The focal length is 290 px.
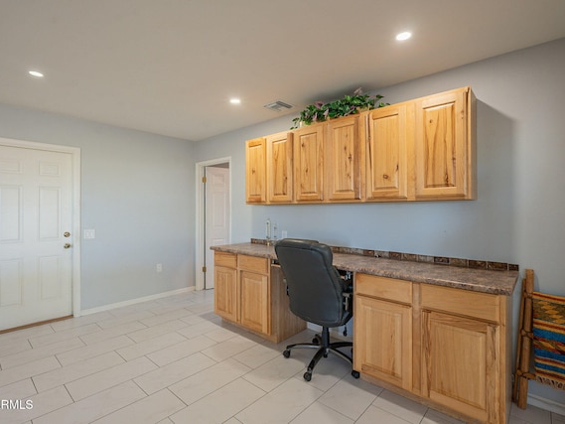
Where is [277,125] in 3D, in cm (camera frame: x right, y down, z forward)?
(-6, -107, 358)

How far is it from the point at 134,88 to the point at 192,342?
8.25 feet

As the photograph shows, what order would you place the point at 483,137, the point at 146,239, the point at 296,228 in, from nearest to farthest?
1. the point at 483,137
2. the point at 296,228
3. the point at 146,239

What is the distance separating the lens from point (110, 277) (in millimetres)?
3844

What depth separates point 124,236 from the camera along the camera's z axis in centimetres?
398

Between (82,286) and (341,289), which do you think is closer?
(341,289)

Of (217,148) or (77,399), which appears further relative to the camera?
(217,148)

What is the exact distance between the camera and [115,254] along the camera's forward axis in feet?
12.8

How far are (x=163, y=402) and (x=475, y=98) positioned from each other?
10.2 ft

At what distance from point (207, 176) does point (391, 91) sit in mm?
3155

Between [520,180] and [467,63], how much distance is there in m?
0.98

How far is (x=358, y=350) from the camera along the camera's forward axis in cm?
219

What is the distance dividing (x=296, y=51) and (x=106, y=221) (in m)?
3.27

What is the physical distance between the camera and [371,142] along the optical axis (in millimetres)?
2422

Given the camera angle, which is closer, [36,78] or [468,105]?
[468,105]

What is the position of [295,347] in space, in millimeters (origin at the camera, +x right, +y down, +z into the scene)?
(114, 1208, 2578)

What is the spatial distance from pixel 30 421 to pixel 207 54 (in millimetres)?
2680

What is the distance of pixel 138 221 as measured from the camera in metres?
4.13

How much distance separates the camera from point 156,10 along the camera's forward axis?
164 centimetres

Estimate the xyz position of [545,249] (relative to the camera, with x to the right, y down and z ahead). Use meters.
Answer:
(1.76, 0.25, 1.95)

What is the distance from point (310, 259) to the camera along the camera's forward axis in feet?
6.97

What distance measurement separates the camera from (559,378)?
1.82 m

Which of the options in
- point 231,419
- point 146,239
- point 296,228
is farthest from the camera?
point 146,239
